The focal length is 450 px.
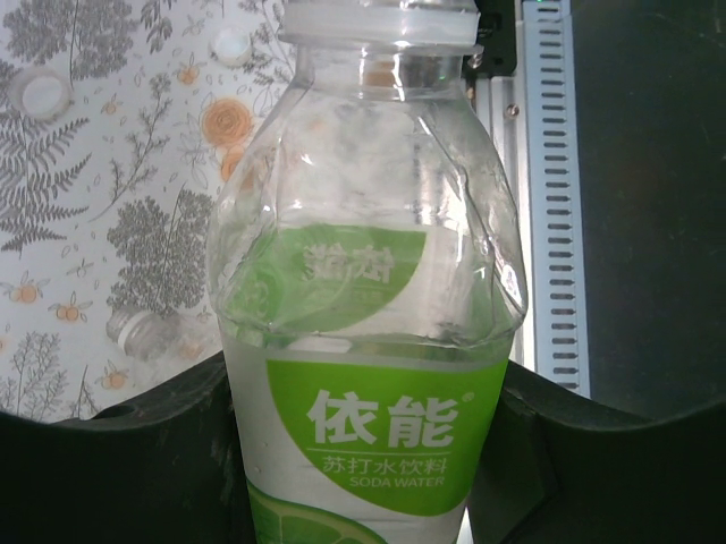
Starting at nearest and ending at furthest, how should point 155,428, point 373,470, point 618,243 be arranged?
1. point 155,428
2. point 373,470
3. point 618,243

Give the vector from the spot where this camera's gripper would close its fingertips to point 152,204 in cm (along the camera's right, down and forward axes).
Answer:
(-16.1, -7.2, 19.3)

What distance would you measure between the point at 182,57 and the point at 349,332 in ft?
1.216

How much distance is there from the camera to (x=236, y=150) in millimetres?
349

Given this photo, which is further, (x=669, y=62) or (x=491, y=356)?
(x=669, y=62)

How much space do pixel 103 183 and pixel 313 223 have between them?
1.107 feet

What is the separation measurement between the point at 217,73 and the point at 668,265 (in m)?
0.389

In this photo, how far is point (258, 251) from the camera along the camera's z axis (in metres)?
0.074

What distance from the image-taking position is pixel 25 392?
32.2cm

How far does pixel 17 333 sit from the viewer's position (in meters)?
0.327

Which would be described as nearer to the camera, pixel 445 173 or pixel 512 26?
pixel 445 173

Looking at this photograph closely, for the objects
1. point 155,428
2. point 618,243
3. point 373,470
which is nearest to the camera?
point 155,428

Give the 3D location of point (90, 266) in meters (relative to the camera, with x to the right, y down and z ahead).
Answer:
(-0.204, -0.005, 0.335)

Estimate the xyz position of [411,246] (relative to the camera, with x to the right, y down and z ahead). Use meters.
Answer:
(0.008, -0.004, 0.071)

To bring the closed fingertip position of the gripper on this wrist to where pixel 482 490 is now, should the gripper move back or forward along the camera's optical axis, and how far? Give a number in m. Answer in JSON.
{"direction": "back", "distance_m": 0.053}

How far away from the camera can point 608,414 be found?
73 millimetres

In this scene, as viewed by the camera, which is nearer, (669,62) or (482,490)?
(482,490)

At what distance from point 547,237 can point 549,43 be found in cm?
16.5

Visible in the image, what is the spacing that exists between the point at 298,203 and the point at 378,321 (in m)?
0.024

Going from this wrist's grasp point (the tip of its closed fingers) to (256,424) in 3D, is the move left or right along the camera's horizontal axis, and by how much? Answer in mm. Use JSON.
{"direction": "left", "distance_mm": 20}

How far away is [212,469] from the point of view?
81 millimetres

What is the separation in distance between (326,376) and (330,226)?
0.024 metres

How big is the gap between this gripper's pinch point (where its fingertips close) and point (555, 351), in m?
0.239

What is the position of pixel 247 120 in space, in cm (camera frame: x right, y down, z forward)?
(-8.8, -12.1, 35.2)

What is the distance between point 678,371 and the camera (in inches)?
13.09

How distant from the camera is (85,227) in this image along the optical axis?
1.111 feet

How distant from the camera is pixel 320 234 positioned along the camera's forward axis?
0.072 m
